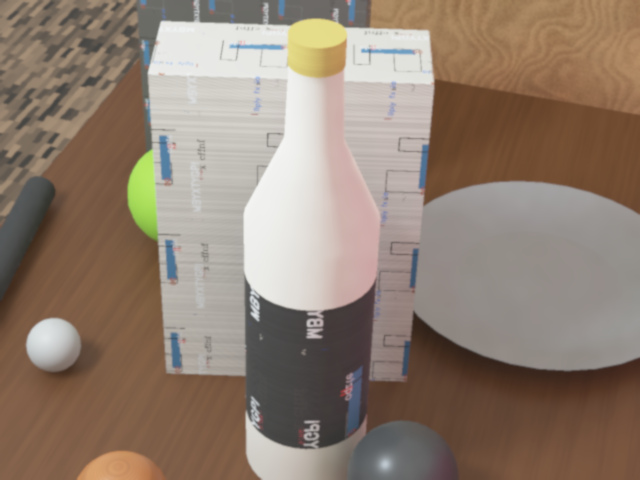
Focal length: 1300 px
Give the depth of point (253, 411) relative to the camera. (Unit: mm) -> 789 mm.
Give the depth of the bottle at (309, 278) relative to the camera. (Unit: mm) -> 702 mm.
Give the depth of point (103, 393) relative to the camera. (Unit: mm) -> 872 mm.
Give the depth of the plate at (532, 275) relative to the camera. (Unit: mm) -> 978 mm.
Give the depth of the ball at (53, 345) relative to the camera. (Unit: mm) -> 864 mm.
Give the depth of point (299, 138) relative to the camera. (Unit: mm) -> 676 mm.
